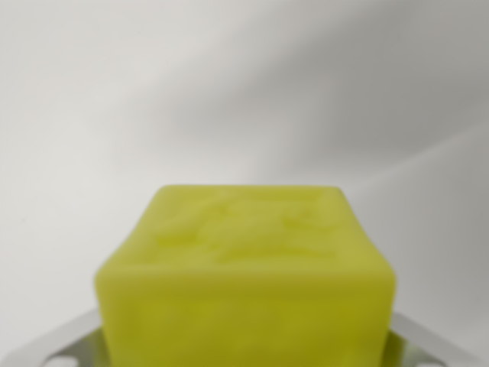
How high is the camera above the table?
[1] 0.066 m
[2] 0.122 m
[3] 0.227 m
[3]

